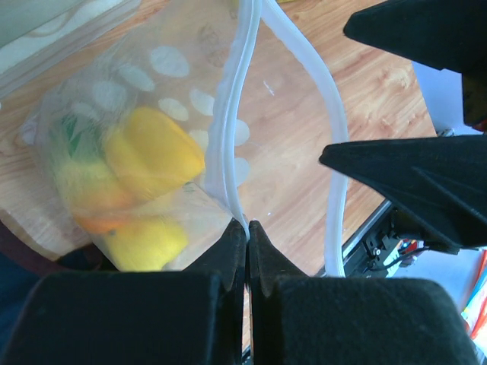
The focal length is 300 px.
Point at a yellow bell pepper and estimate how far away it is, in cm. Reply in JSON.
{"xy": [153, 156], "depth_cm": 28.2}
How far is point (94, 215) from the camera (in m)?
0.28
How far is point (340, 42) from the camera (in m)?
0.53
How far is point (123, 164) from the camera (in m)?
0.28
